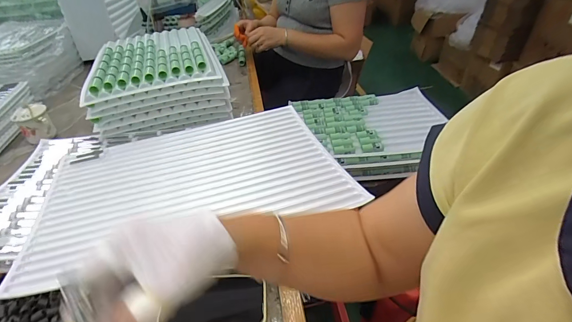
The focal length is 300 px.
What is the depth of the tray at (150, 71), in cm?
80.6
